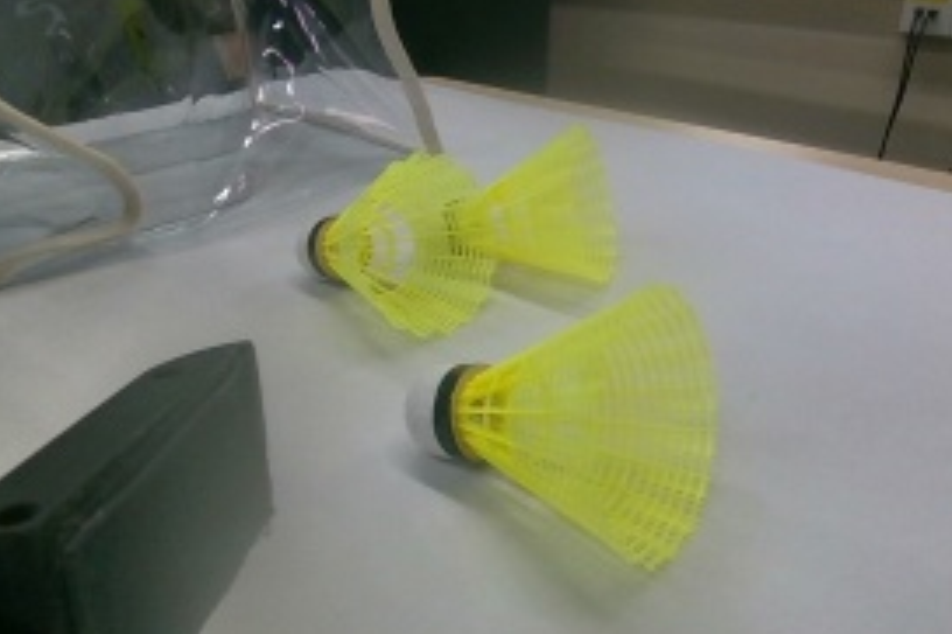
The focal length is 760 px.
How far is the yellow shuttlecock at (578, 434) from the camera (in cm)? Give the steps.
Actual size ~ 5.7 cm
Endpoints: (541, 344), (630, 561)
Apparent size = sqrt((630 - 541)**2 + (561 - 344)**2) = 235 px
Depth = focal length * actual size / apparent size = 760 * 5.7 / 235 = 18.4 cm
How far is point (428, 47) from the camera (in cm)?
118.0
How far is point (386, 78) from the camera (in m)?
0.418
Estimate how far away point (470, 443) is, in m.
0.197
